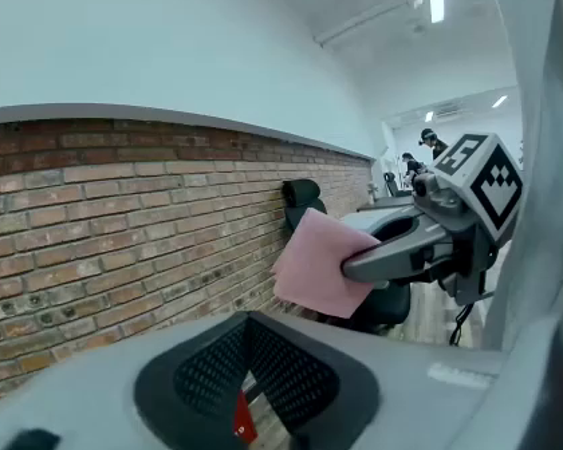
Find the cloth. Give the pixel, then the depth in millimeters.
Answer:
(325, 265), 211 millimeters

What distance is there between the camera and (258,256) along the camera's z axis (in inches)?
41.09

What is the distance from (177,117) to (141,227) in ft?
1.390

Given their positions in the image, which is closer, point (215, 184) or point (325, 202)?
point (215, 184)

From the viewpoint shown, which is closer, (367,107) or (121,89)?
(121,89)

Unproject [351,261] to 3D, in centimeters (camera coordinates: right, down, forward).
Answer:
(7.1, 3.7, 20.3)

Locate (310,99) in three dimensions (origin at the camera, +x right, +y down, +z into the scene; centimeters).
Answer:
(25.3, -96.4, 143.1)

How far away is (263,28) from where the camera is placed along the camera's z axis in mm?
1055

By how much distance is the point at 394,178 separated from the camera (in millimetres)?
3404

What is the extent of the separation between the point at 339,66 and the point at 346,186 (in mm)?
1839

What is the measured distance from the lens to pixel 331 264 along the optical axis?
211 millimetres

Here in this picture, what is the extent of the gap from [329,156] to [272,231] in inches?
46.83

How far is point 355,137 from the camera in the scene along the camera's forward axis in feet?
7.713

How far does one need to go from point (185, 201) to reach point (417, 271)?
759 mm

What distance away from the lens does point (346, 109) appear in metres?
2.231

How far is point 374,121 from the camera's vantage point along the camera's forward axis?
3.326 metres

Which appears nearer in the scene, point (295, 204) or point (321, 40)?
point (295, 204)

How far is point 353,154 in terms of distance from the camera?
244.4 cm
